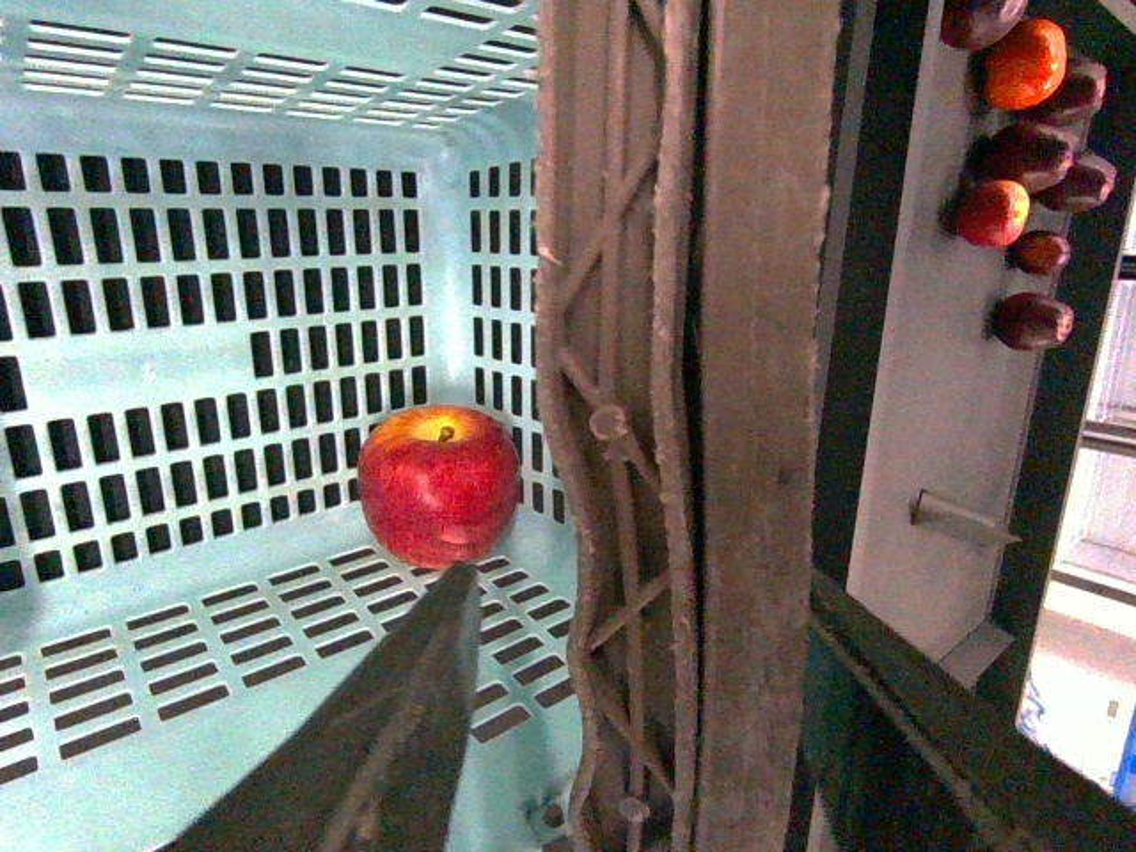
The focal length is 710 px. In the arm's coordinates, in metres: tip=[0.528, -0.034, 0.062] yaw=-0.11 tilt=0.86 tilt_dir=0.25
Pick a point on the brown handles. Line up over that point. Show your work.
Brown handles: at (753, 355)
Where the gripper would land: (75, 357)
Gap right in the picture ≈ -0.011 m, ignoring height (the point only appears right of the landing spot because of the viewpoint)
Gap up in the picture ≈ 0.036 m
Picture right, in the arm's axes = (cos(yaw), sin(yaw)) = (cos(-0.11), sin(-0.11)) = (0.994, -0.110)
Picture up, in the arm's axes = (-sin(yaw), cos(yaw)) = (0.110, 0.994)
Move = gap right × picture right + gap up × picture up = -0.011 × (0.994, -0.110) + 0.036 × (0.110, 0.994) = (-0.007, 0.037) m
Target = tip + move = (0.528, -0.034) + (-0.007, 0.037) = (0.521, 0.003) m
Length of the move = √((-0.007)² + 0.037²) = 0.038 m
Lined up before moving (within 0.02 m)? 0.038 ≥ 0.02, so no
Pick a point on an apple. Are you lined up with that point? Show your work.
Apple: at (439, 485)
Where the gripper would land: (75, 357)
Gap right in the picture ≈ 0.117 m
Gap up in the picture ≈ -0.061 m
Picture right, in the arm's axes = (cos(yaw), sin(yaw)) = (cos(-0.11), sin(-0.11)) = (0.994, -0.110)
Picture up, in the arm's axes = (-sin(yaw), cos(yaw)) = (0.110, 0.994)
Move = gap right × picture right + gap up × picture up = 0.117 × (0.994, -0.110) + (-0.061) × (0.110, 0.994) = (0.110, -0.074) m
Target = tip + move = (0.528, -0.034) + (0.110, -0.074) = (0.638, -0.108) m
Length of the move = √(0.110² + (-0.074)²) = 0.133 m
Lined up (within 0.02 m)? 0.133 ≥ 0.02, so no
